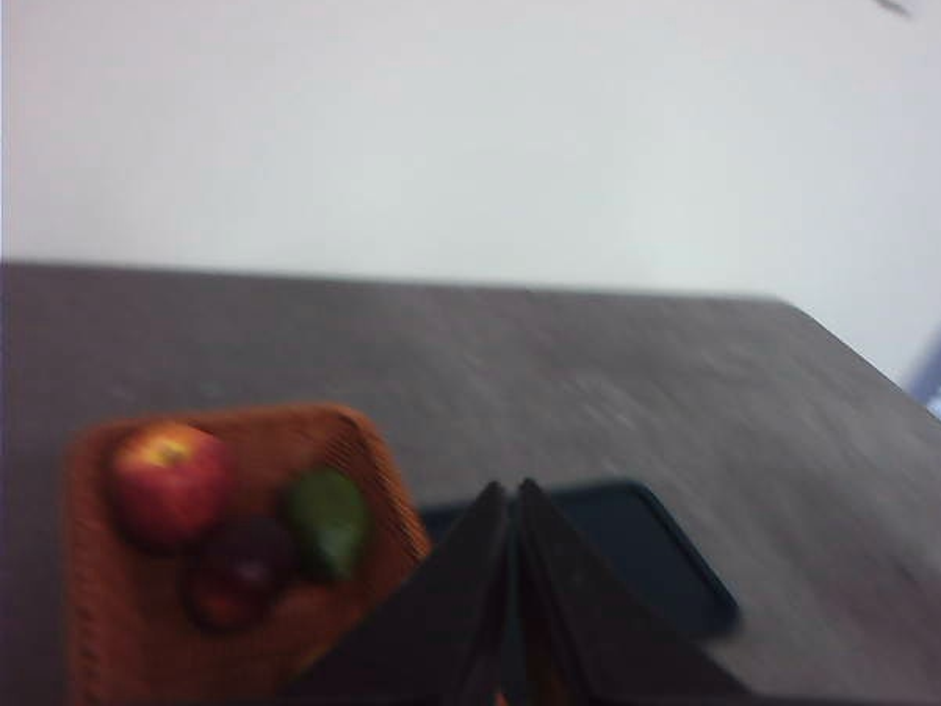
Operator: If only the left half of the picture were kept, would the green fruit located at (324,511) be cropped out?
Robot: no
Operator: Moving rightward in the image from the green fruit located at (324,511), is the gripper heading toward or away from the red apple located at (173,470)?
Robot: away from
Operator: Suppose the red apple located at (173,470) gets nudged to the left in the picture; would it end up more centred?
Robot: no
